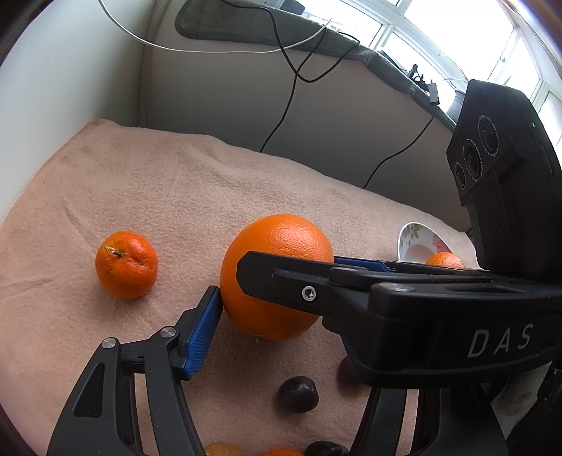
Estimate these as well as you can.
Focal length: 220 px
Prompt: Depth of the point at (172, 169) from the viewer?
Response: 0.183 m from the camera.

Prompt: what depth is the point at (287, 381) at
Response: Roughly 0.109 m from the viewpoint.

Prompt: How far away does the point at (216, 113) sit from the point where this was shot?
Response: Around 0.327 m.

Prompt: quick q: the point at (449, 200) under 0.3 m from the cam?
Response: No

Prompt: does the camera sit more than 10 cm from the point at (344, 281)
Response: No

